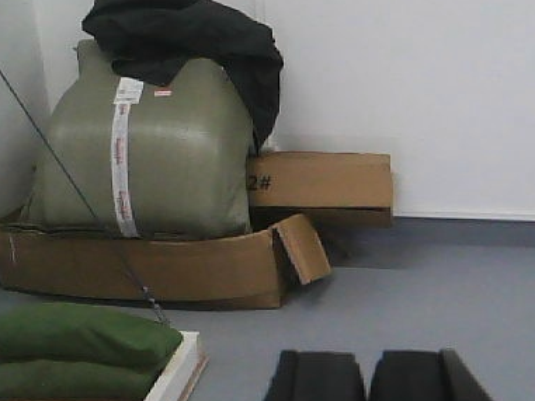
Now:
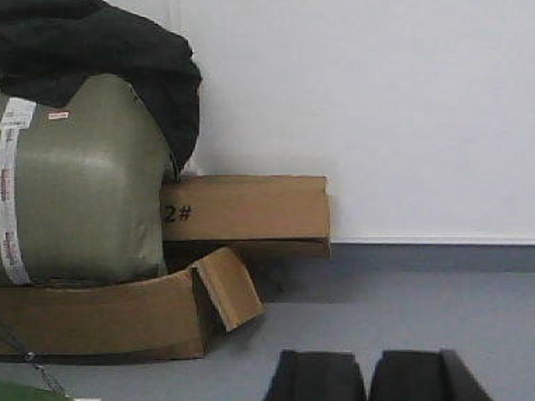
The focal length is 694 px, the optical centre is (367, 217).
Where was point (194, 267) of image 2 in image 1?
[274, 227]
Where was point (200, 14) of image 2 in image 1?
[282, 6]
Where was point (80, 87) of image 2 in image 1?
[181, 69]
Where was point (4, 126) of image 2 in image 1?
[118, 102]
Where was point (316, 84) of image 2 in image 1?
[383, 70]
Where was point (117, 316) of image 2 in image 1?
[209, 267]
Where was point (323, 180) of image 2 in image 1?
[387, 157]
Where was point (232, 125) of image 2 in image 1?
[307, 106]
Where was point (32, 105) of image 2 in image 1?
[141, 84]
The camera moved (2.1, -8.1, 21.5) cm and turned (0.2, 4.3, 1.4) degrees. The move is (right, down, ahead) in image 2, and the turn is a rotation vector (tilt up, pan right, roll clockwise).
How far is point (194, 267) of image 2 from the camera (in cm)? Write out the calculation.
Same point in image 1: (274, 227)
Lens distortion: small
With the camera's turn undone = (274, 227) rotated by (-0.2, -4.3, -1.4) degrees = (221, 233)
Disparity in y = 233 - 267 = -34 px
Pixels from centre = 233 - 217 = 16 px
Depth = (focal length × move down - pixels from centre × move ahead) / disparity = (694 × (-8.1) - 16 × 21.5) / (-34) = (-5621.4 - 344) / (-34) = -5965.4 / (-34) = 175.5 cm
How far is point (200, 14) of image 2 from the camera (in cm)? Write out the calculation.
Same point in image 1: (282, 6)
Lens distortion: small
With the camera's turn undone = (282, 6) rotated by (-0.2, -4.3, -1.4) degrees = (223, 9)
Disparity in x = 223 - 200 = 23 px
Pixels from centre = 223 - 367 = -144 px
Depth = (focal length × move right - pixels from centre × move ahead) / disparity = (694 × 2.1 - (-144) × 21.5) / 23 = (1457.4 - (-3096)) / 23 = 4553.4 / 23 = 198.0 cm
